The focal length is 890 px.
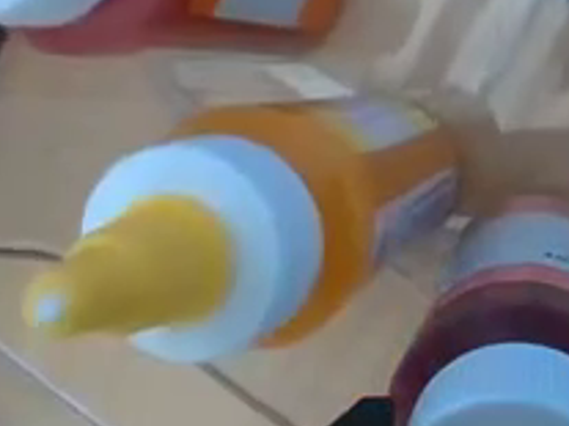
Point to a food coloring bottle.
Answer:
[534,287]

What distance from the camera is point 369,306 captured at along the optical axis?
212 mm

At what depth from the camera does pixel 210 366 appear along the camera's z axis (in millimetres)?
229

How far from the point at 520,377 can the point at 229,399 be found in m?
0.145

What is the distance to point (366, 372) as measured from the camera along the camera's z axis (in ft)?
0.702

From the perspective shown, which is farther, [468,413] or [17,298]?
[17,298]

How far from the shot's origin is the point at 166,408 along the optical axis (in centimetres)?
23.3

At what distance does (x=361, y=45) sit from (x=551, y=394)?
13.1 centimetres

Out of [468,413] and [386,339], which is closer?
[468,413]

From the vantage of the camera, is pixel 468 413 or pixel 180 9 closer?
pixel 468 413

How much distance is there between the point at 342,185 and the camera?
13.4 centimetres

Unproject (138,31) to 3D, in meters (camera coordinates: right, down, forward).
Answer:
(-0.021, -0.027, 0.140)

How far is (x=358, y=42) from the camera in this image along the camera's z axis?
0.674ft

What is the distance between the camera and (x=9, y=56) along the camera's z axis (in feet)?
0.778

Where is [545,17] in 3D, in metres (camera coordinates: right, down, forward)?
(0.057, -0.042, 0.191)

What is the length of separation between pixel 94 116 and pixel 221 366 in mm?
70

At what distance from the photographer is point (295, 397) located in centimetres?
22.1

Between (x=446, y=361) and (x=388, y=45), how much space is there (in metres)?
0.113
